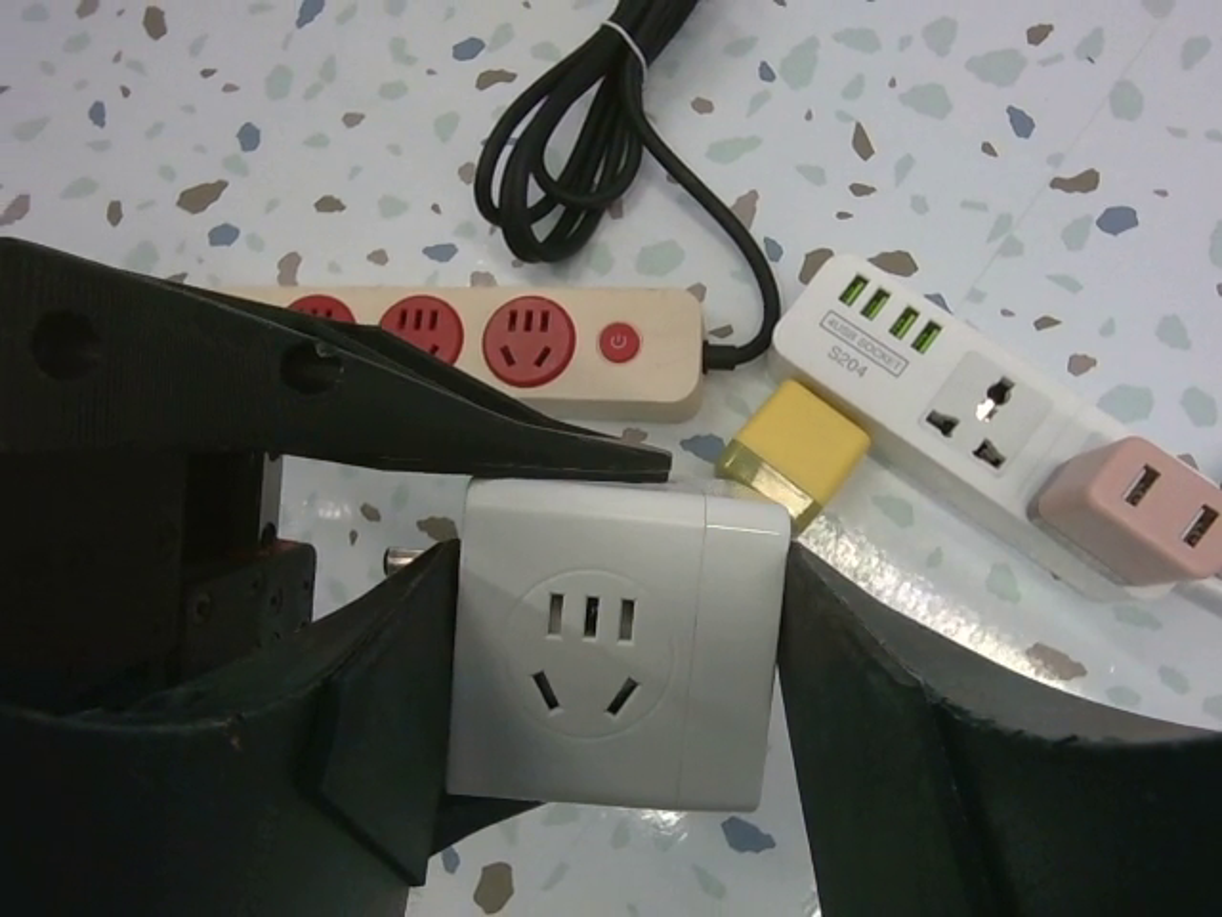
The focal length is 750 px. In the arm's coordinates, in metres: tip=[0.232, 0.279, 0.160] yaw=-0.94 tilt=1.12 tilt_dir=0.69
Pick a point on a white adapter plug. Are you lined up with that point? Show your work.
White adapter plug: at (621, 606)
Going straight down, the gripper lands at: (619, 560)
Error right in the image ≈ 0.003 m
Error up in the image ≈ -0.010 m
Image right, in the arm's axes = (cos(yaw), sin(yaw)) = (cos(-0.94), sin(-0.94)) = (0.590, -0.808)
Image up, in the arm's axes = (-sin(yaw), cos(yaw)) = (0.808, 0.590)
Move = error right × image right + error up × image up = 0.003 × (0.590, -0.808) + (-0.010) × (0.808, 0.590) = (-0.006, -0.008) m
Target = tip + move = (0.232, 0.279) + (-0.006, -0.008) = (0.226, 0.271) m
Length of the move = √((-0.006)² + (-0.008)²) = 0.010 m
Lined up (within 0.02 m)? 0.010 < 0.02, so yes
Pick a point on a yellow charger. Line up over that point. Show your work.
Yellow charger: at (799, 447)
Going straight down, the gripper lands at: (619, 560)
Error right in the image ≈ 0.047 m
Error up in the image ≈ 0.055 m
Image right, in the arm's axes = (cos(yaw), sin(yaw)) = (cos(-0.94), sin(-0.94)) = (0.590, -0.808)
Image up, in the arm's axes = (-sin(yaw), cos(yaw)) = (0.808, 0.590)
Move = error right × image right + error up × image up = 0.047 × (0.590, -0.808) + 0.055 × (0.808, 0.590) = (0.072, -0.006) m
Target = tip + move = (0.232, 0.279) + (0.072, -0.006) = (0.304, 0.273) m
Length of the move = √(0.072² + (-0.006)²) = 0.072 m
Lined up before the move (within 0.02 m)? 0.072 ≥ 0.02, so no
